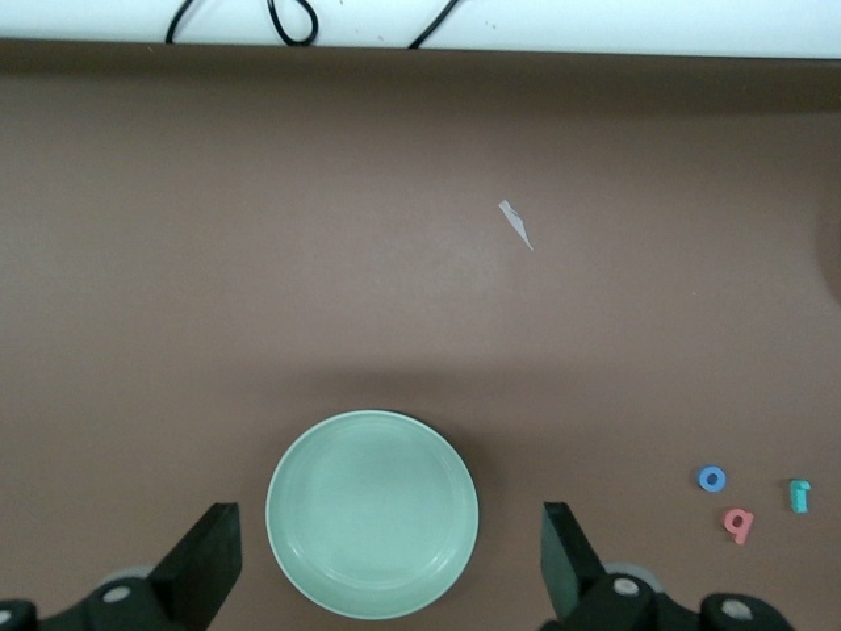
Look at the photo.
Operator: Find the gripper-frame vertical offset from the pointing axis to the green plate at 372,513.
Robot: down 15.3 centimeters
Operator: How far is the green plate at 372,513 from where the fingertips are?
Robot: 35.4 centimeters
